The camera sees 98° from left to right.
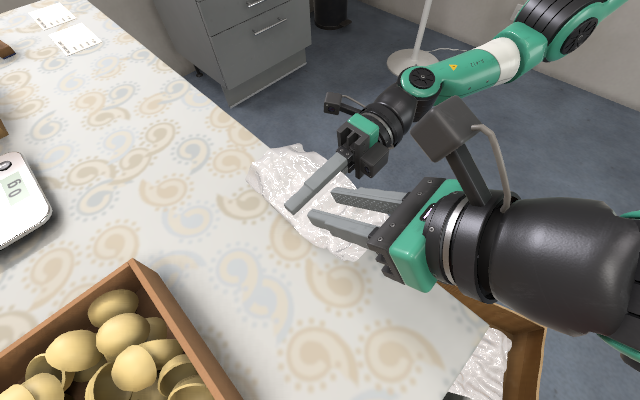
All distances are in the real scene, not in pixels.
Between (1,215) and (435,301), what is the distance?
544 millimetres

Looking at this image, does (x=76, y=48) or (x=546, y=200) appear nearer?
(x=546, y=200)

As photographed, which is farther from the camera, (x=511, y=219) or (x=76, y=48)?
(x=76, y=48)

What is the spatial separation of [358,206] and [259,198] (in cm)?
15.3

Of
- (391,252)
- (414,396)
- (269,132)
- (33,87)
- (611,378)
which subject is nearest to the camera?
(391,252)

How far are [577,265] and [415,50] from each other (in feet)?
6.205

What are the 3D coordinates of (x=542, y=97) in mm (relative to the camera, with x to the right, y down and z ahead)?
(1256, -578, 1582)

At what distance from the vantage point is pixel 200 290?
31.8cm

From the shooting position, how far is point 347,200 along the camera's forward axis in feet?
0.988

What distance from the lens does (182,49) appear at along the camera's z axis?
1.587 metres

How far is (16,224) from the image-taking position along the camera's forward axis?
352mm

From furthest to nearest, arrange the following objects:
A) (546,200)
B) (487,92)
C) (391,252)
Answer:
(487,92), (391,252), (546,200)

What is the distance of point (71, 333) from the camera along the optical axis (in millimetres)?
256

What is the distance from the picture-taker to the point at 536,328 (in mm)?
545

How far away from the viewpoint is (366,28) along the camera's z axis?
80.68 inches

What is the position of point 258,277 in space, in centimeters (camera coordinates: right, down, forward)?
(-7.1, 9.0, 32.4)

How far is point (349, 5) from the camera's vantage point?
2.251 m

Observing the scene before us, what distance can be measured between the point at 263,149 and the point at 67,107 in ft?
1.253

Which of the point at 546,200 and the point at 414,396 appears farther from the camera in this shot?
the point at 414,396

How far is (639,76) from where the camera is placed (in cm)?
141.8

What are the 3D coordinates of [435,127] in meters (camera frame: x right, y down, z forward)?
(0.059, -0.037, 0.143)

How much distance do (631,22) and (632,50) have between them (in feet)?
0.436

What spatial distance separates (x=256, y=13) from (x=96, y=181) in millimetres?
1247
